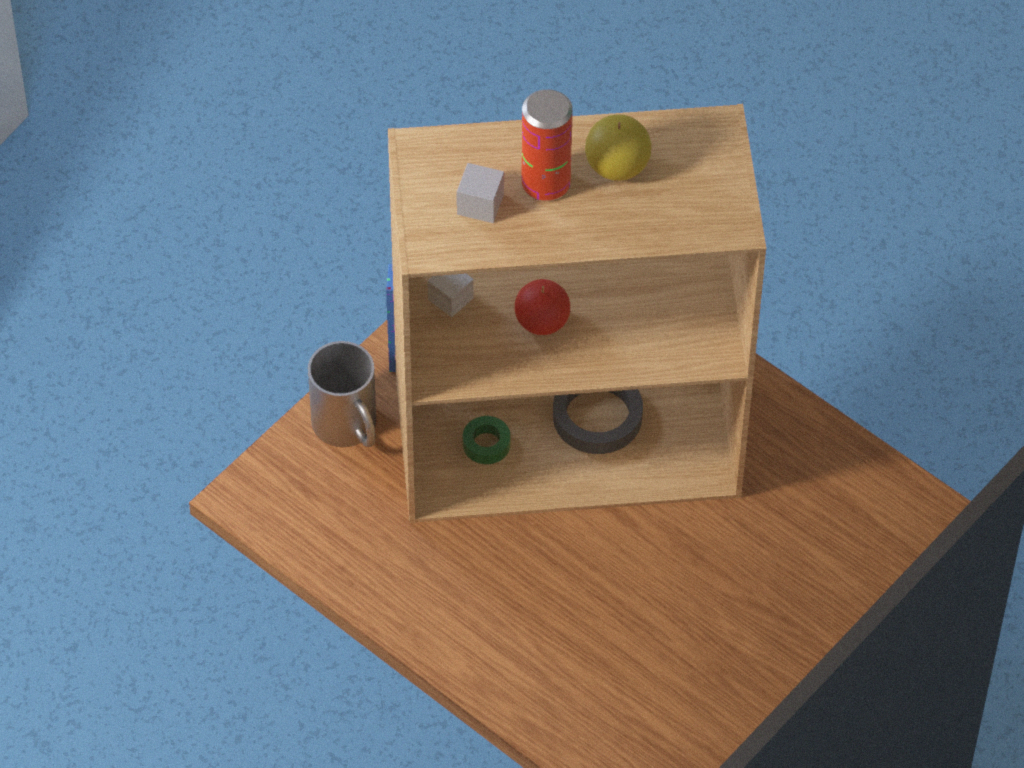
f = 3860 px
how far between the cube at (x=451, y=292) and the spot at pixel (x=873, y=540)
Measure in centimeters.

About 59 centimetres

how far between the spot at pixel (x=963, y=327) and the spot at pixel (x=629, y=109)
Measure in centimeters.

About 63 centimetres

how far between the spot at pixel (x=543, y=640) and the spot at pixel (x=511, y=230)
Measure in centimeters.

About 54 centimetres

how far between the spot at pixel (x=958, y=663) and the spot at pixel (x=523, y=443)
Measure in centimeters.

About 59 centimetres

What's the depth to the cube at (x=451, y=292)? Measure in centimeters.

About 434 centimetres

